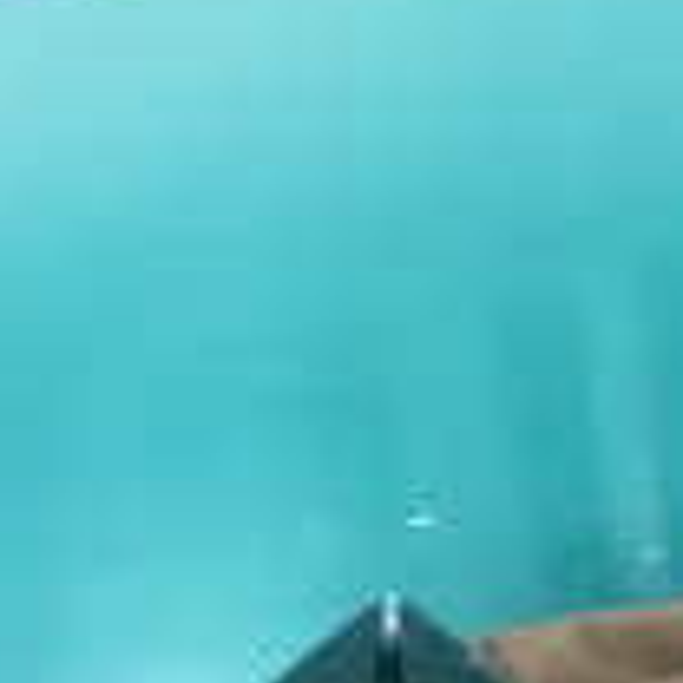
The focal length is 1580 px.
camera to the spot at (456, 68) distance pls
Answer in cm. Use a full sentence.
The spot at (456, 68) appears at a camera distance of 58.7 centimeters.
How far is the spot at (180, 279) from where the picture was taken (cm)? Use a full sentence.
The z-distance from the camera to the spot at (180, 279) is 56.6 centimeters.
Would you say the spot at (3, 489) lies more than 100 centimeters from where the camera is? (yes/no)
No
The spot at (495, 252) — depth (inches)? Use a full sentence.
The spot at (495, 252) appears at a camera distance of 22.0 inches.
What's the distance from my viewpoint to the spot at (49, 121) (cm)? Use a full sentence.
From the viewpoint of this photo, the spot at (49, 121) is 59.9 centimeters away.
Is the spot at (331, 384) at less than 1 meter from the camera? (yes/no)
Yes
